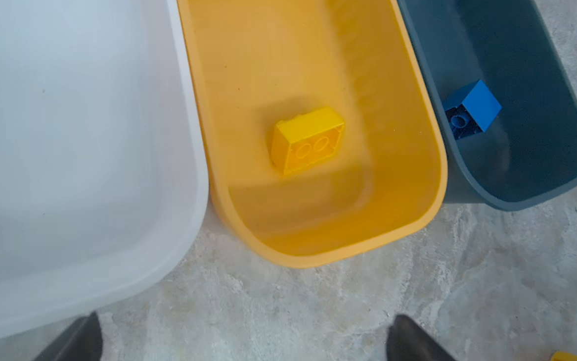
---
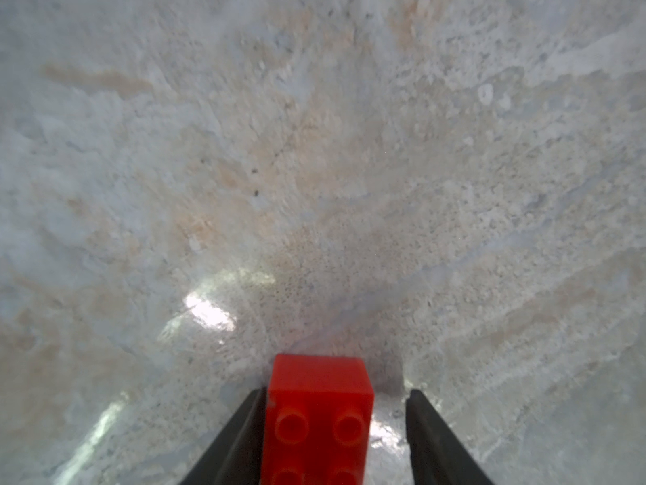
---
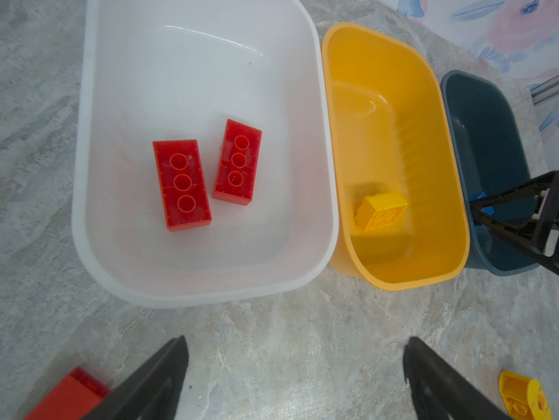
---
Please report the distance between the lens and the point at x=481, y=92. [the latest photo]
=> 32.5 cm
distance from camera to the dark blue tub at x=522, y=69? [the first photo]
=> 34.1 cm
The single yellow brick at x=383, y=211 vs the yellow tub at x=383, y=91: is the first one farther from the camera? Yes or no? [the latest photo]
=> No
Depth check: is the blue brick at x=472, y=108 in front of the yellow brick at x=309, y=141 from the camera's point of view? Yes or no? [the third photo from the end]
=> No
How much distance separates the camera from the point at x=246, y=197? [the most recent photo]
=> 20.6 cm
